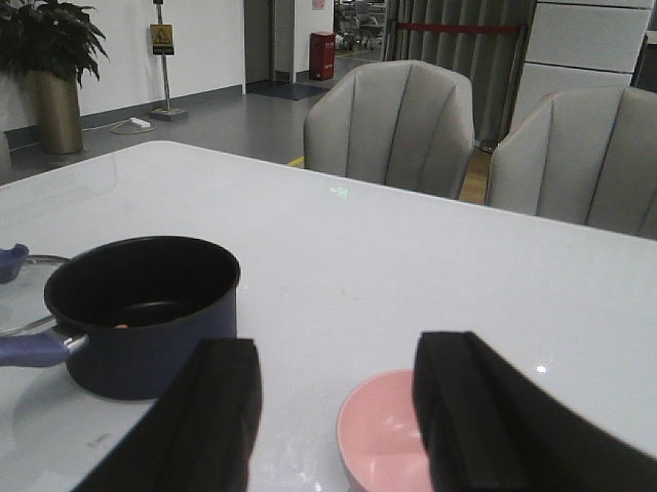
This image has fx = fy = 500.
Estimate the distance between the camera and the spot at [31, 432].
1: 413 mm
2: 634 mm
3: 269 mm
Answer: 1: 413 mm
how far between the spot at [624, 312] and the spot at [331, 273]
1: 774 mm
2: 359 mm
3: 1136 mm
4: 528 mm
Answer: 2: 359 mm
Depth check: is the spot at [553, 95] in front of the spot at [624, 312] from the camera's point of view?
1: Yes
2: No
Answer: 2: No
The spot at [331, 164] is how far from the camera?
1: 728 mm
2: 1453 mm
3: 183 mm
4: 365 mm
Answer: 2: 1453 mm
